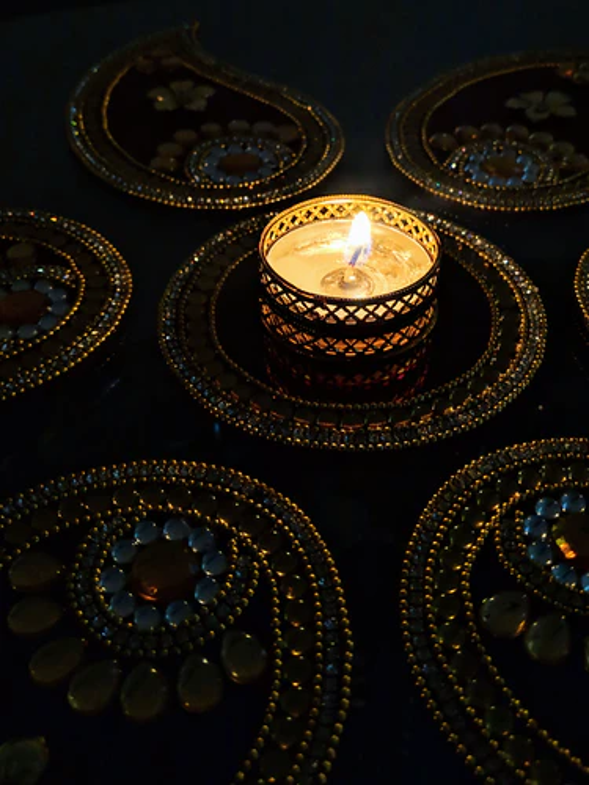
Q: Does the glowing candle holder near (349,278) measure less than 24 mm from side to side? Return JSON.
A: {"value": false}
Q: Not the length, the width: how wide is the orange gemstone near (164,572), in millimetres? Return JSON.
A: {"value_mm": 14}
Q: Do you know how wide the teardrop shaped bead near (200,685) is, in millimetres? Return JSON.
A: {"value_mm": 8}
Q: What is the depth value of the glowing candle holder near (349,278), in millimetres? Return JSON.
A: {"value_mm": 285}
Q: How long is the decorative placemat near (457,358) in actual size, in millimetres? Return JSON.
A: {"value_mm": 90}
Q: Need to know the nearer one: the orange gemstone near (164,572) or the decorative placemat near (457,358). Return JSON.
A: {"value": "orange gemstone"}
